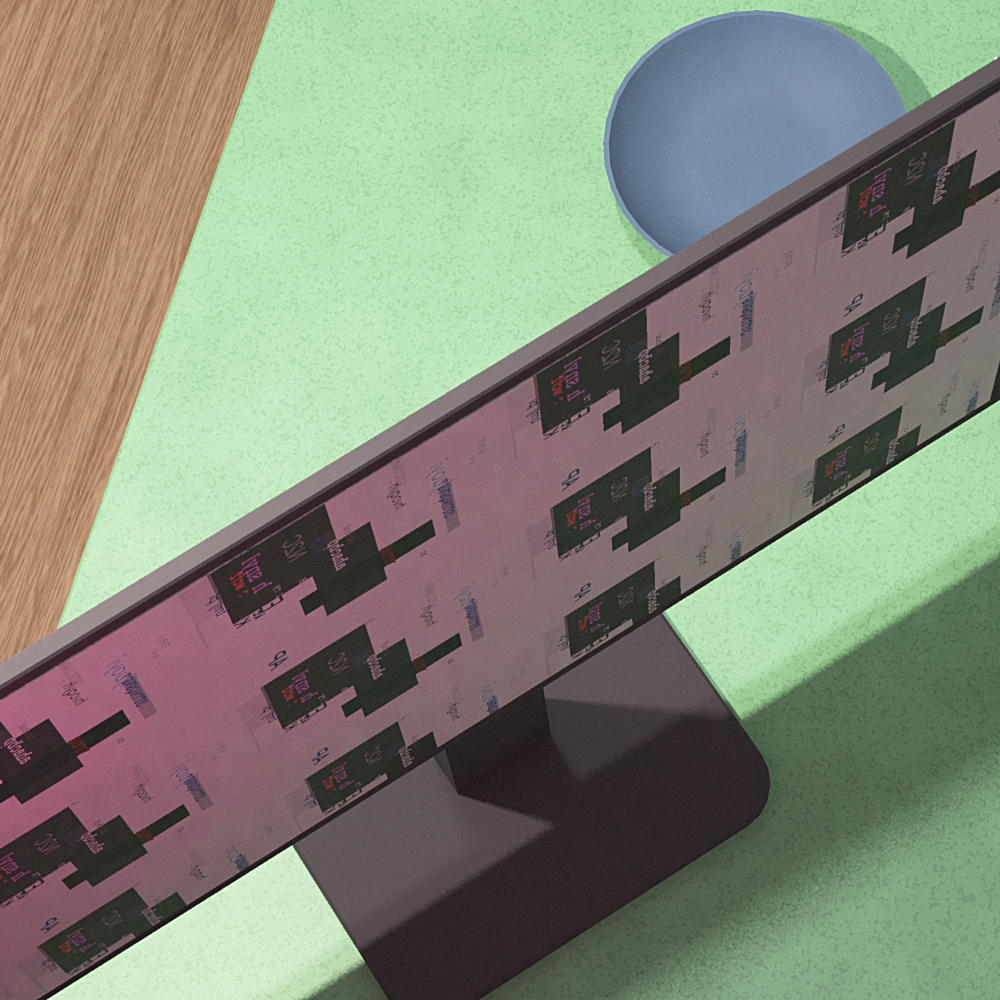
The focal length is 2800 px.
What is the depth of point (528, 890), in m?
1.371
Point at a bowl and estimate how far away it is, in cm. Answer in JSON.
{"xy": [736, 119], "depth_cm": 152.3}
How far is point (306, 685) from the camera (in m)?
1.102
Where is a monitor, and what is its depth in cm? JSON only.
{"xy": [504, 598], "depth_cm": 115.1}
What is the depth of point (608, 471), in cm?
109.6
